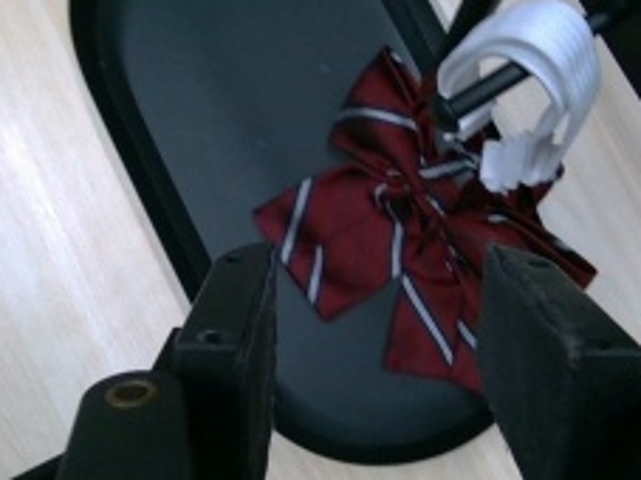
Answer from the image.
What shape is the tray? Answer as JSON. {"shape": "oval"}
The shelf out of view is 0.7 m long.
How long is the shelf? The shelf is 0.7 m long.
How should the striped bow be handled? Pinch it gently near its central knot so the fabric isn't crushed or untied.
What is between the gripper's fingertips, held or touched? Nothing appears to be gripped
Give me the range from the camera to the point at (292, 472). About 292 mm
If I'm looking through this camera, how far away is the black oval tray at (184, 105)? About 302 mm
